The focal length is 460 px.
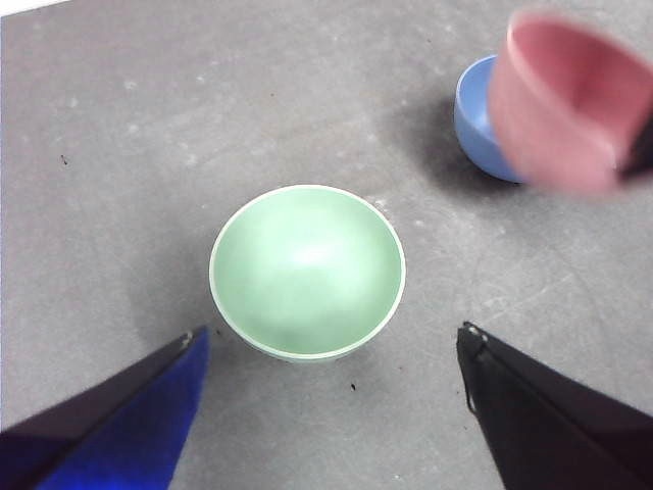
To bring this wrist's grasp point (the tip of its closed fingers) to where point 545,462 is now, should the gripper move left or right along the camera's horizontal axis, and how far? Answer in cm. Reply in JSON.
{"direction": "right", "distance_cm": 4.1}

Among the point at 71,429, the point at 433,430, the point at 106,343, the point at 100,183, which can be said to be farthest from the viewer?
the point at 100,183

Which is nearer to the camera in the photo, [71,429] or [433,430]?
[71,429]

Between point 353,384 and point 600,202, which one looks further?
point 600,202

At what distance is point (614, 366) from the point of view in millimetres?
398

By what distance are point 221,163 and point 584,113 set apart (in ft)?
1.234

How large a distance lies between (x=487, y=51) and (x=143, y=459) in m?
0.649

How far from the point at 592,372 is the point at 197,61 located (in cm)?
55.8

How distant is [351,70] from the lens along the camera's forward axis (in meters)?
0.591

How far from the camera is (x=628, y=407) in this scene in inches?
3.37

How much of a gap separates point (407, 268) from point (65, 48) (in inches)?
20.65

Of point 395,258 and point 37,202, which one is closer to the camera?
point 395,258

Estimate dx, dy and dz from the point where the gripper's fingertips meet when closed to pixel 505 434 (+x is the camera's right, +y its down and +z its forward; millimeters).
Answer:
(39, 16, -28)

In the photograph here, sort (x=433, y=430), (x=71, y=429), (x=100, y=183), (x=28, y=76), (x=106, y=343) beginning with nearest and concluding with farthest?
1. (x=71, y=429)
2. (x=433, y=430)
3. (x=106, y=343)
4. (x=100, y=183)
5. (x=28, y=76)

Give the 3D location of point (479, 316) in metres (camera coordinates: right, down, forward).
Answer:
(0.131, 0.065, 0.420)

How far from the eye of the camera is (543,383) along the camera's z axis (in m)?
0.094

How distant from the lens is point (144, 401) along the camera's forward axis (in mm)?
94

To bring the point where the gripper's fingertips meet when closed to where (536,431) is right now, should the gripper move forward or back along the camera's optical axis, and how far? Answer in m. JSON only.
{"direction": "back", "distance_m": 0.040}

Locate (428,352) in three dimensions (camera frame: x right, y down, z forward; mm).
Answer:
(81, 93, 402)

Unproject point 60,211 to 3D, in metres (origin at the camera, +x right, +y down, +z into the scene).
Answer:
(-0.275, -0.034, 0.468)

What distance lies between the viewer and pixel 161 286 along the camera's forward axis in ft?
1.406

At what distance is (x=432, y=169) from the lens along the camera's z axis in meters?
0.509

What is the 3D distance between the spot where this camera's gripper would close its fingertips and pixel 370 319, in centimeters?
23.2

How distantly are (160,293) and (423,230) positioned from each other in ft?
0.853

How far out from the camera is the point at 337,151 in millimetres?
520

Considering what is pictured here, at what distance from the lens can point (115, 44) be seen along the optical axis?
23.88 inches

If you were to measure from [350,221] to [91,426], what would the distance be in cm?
33.6
